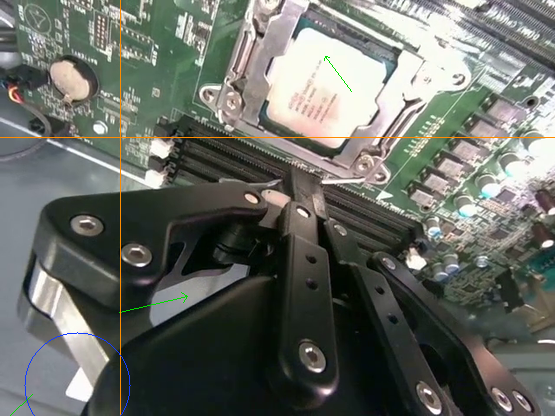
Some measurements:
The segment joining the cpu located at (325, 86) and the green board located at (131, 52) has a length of 0.093 meters.
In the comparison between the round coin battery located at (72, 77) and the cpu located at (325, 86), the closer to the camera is the cpu.
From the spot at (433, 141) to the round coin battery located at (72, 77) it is 0.178 meters.
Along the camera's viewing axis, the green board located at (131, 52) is 0.160 meters out.
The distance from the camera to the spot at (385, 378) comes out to 0.071 meters.
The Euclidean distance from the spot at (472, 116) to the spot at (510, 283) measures 0.108 meters.
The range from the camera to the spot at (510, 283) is 0.196 meters.
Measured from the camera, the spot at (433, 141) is 0.161 meters away.
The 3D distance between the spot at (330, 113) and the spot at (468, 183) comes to 0.080 meters.
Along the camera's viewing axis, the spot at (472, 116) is 0.150 meters out.
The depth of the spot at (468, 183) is 0.171 meters.
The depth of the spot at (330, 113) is 0.153 meters.
